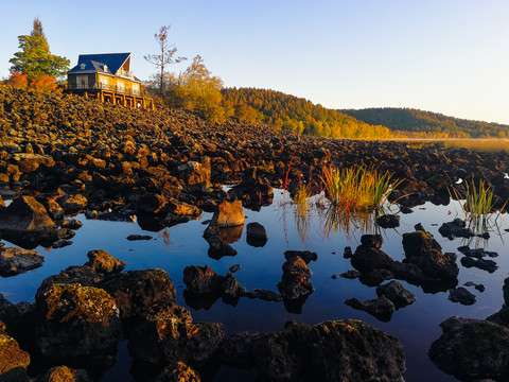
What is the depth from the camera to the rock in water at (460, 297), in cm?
450.8
